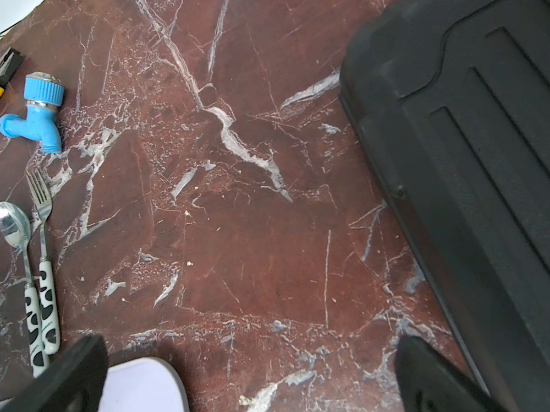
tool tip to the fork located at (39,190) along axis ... 246mm.
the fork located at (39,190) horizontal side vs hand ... Left.
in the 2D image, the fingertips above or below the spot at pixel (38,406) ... Above.
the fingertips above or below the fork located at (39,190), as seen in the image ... Below.
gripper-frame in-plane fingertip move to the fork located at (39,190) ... Left: 242mm, then down: 84mm.
